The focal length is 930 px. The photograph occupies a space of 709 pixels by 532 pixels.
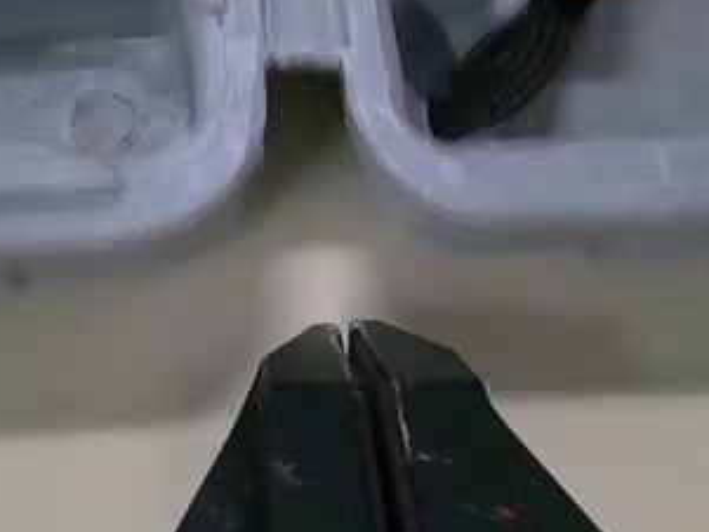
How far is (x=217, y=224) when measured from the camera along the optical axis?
0.093 metres

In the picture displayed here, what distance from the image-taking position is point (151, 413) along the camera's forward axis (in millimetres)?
101

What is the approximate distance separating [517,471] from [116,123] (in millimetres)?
59

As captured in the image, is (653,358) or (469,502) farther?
(653,358)

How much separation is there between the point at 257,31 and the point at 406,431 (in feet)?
0.148

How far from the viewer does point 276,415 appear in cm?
7.8

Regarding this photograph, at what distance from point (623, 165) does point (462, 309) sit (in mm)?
23

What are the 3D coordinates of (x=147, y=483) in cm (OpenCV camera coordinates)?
(-2.3, 2.4, 9.8)

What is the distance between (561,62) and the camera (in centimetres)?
11.6

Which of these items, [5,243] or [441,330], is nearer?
[5,243]

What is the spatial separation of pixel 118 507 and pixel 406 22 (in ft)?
0.209

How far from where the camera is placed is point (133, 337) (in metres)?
0.103

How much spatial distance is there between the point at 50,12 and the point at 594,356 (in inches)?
2.93

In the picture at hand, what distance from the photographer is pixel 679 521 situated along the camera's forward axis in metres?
0.103

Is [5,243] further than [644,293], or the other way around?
[644,293]

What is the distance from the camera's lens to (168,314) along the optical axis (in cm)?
10.4

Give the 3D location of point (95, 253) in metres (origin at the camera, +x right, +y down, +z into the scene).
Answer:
(-0.025, -0.001, 0.088)

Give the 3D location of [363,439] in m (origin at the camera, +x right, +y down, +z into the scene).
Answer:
(0.001, 0.014, 0.075)

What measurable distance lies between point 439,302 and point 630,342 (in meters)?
0.022

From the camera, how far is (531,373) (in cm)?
10.6

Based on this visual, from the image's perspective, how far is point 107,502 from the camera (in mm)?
97
